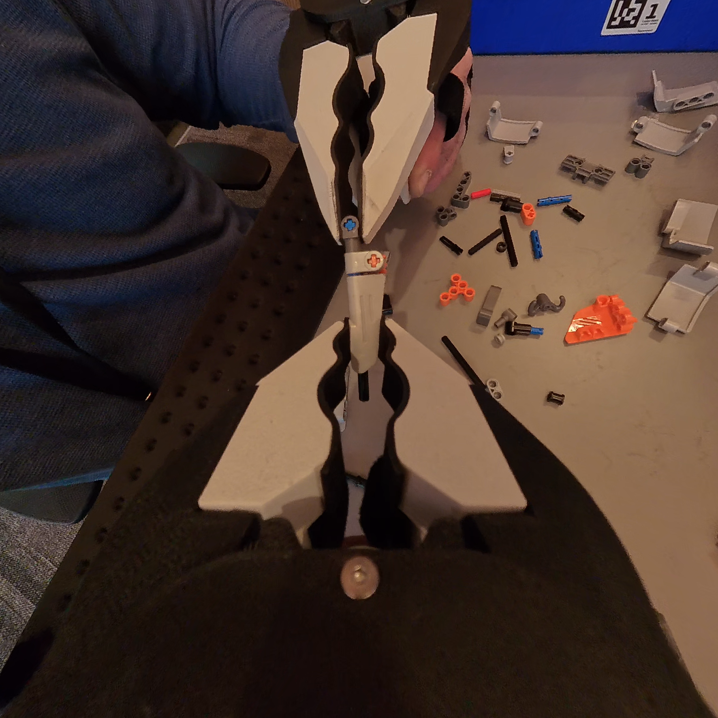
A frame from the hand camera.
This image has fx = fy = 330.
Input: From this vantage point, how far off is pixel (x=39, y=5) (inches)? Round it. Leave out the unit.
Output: 8
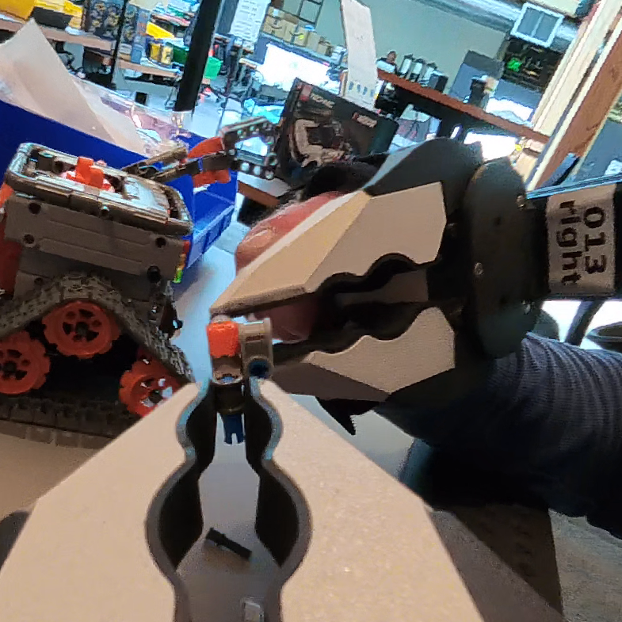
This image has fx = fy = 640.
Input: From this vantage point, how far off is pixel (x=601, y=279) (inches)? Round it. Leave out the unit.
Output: 10
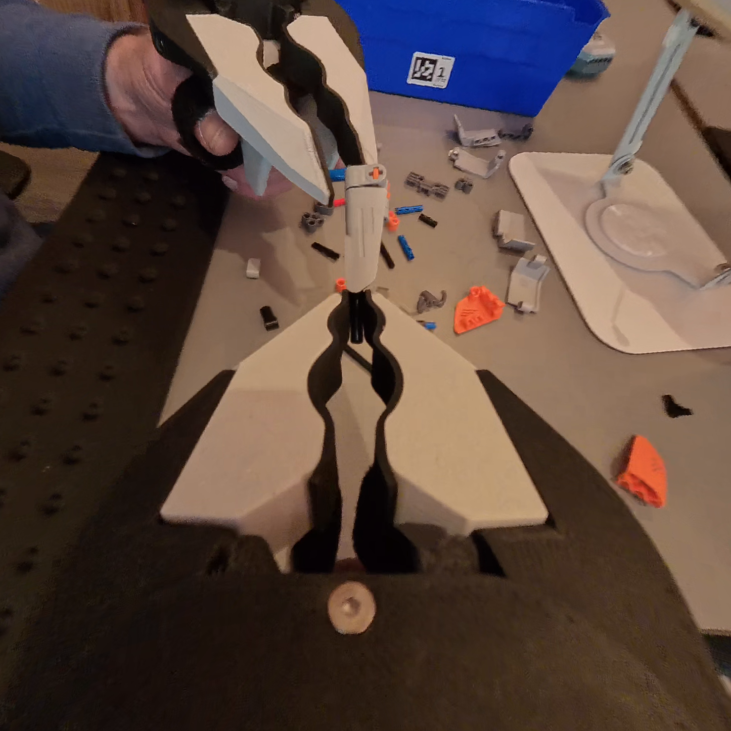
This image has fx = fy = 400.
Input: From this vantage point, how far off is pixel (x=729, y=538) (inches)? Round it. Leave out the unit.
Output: 10
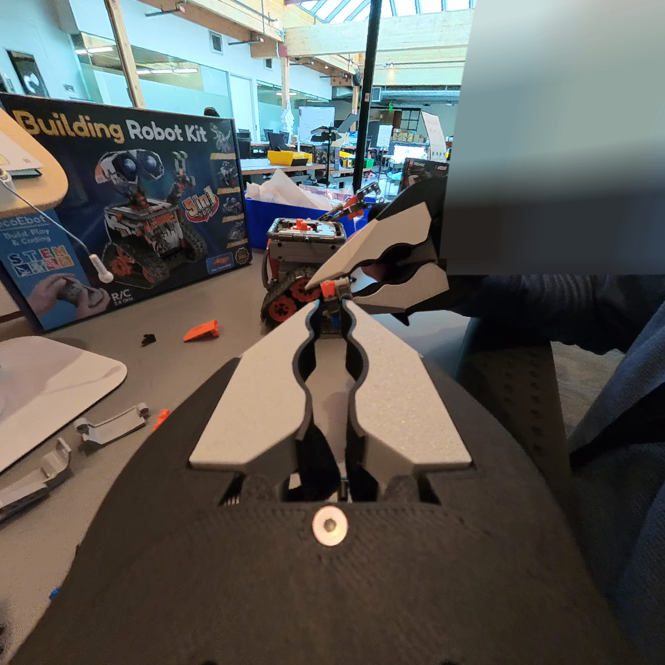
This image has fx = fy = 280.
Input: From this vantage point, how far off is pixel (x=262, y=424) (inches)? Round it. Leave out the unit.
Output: 3
